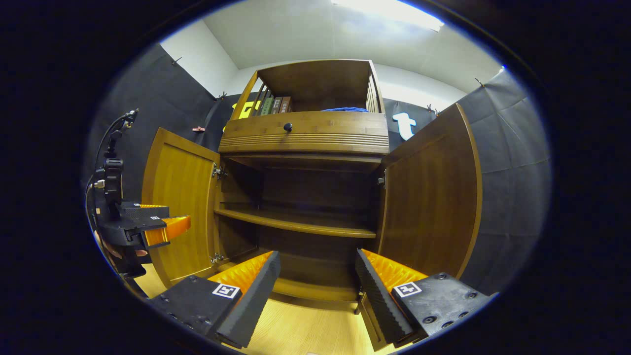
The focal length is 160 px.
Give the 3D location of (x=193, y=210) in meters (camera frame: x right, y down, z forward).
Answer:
(-0.390, 0.104, 0.383)

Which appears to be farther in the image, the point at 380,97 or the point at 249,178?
the point at 249,178

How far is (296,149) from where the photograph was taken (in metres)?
0.439

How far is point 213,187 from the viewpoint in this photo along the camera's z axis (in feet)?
1.532

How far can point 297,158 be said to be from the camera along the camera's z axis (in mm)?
454

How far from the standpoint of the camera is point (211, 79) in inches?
47.99

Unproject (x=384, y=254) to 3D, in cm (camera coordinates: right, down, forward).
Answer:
(16.3, 20.0, 31.8)

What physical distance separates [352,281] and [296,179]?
2.033 feet

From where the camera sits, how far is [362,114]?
1.410 feet

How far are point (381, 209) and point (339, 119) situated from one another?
0.317m

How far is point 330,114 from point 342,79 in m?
0.457

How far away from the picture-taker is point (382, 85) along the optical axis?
1.245 metres

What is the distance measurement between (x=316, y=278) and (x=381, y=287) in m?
0.612

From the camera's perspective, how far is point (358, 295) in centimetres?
41.7

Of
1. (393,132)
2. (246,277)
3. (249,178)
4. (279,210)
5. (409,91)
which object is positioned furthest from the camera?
(409,91)

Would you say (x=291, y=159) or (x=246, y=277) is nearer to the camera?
(x=246, y=277)

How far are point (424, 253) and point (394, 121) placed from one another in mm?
1132

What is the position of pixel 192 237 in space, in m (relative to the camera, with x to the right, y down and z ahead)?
(-0.406, 0.207, 0.366)

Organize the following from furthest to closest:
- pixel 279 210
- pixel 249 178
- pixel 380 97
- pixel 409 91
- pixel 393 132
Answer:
pixel 409 91 > pixel 393 132 > pixel 279 210 > pixel 249 178 > pixel 380 97

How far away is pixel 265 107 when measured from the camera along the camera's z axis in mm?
784

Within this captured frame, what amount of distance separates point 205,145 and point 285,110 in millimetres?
717

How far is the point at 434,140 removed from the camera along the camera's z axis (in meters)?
0.178

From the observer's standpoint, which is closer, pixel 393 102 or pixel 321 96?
pixel 321 96
